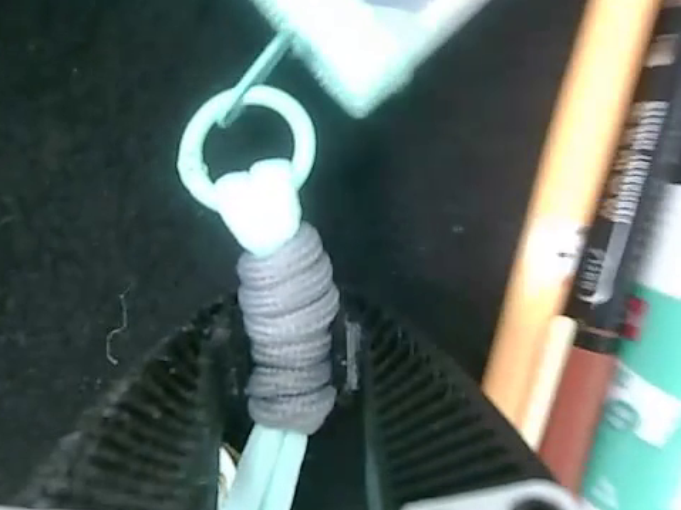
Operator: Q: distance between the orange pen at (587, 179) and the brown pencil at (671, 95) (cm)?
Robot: Approximately 2.3 centimetres
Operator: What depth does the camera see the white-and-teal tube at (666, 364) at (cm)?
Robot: Approximately 12.9 centimetres
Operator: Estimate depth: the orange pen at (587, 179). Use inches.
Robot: Approximately 5.0 inches
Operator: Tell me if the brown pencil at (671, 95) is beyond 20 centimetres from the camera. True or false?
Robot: False
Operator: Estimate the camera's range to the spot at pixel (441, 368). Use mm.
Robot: Approximately 108 millimetres
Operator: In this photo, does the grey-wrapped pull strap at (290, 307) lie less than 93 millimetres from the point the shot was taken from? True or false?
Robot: False
